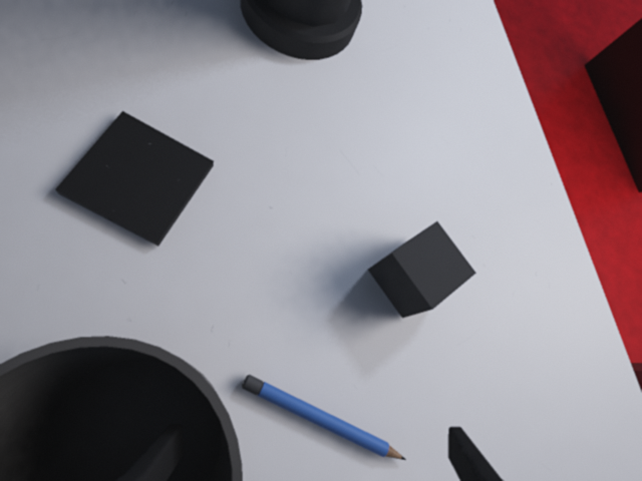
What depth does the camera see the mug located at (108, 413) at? 19.7 centimetres.
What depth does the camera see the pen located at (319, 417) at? 21.8 centimetres.
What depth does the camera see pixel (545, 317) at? 28.5 centimetres.
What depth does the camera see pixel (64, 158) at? 23.3 centimetres.
